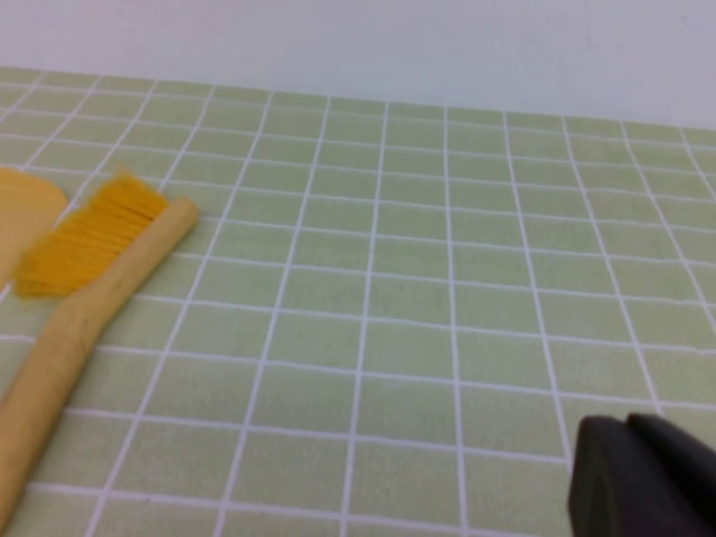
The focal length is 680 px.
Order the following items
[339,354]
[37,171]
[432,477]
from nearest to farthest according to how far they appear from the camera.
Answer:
[432,477] → [339,354] → [37,171]

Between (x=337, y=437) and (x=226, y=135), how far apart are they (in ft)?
0.954

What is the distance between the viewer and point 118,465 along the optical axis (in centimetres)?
29.7

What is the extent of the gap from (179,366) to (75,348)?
0.049 m

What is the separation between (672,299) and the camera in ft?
1.348

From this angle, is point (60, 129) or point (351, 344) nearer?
point (351, 344)

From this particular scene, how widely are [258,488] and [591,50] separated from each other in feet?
1.419

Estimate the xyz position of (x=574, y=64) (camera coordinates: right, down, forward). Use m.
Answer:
(0.175, -0.176, 0.550)

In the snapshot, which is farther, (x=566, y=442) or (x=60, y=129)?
(x=60, y=129)

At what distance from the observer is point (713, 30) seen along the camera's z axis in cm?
52.3

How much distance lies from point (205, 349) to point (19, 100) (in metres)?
0.318

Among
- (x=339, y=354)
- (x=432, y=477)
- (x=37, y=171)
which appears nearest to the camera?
(x=432, y=477)

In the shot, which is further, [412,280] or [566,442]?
[412,280]

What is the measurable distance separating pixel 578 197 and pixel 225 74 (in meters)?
0.307

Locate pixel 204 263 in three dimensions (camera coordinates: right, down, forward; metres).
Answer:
(-0.091, -0.012, 0.406)

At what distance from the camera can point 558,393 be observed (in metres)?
0.348

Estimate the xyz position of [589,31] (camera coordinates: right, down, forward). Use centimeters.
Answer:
(18.1, -19.5, 53.2)

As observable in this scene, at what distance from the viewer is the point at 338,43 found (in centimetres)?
55.3

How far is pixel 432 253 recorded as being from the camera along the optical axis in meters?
0.429

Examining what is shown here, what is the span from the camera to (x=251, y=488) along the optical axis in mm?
294

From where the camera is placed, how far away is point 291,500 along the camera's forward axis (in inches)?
11.45

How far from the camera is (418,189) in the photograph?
48.4cm

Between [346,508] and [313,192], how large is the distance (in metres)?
0.242
